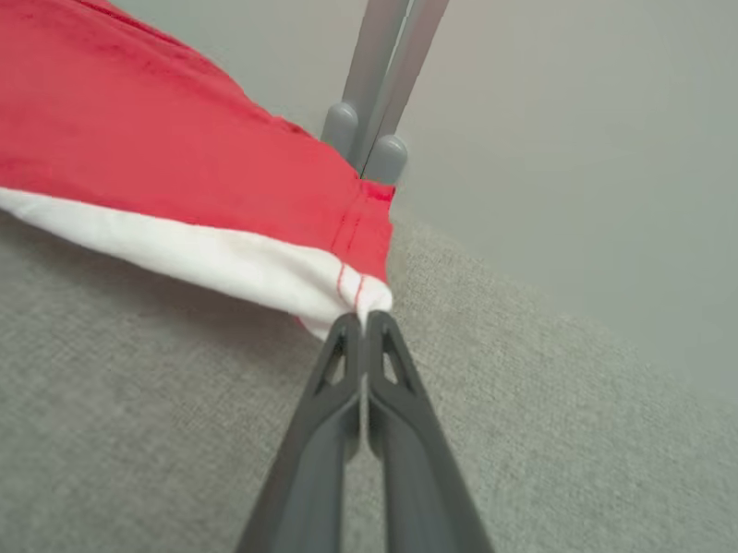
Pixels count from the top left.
| closest between the spot at 165,539 and the spot at 191,354 | The spot at 165,539 |
| Euclidean distance the spot at 4,420 to the spot at 199,469 | 2.1 inches |
| depth reading for the spot at 4,420 | 4.6 inches |
| the spot at 199,469 z-depth | 5.0 inches |
| camera-to-spot at 221,461 distance | 5.1 inches |
| viewer distance to the spot at 176,534 | 4.5 inches |
| camera range to the spot at 60,498 | 4.3 inches |
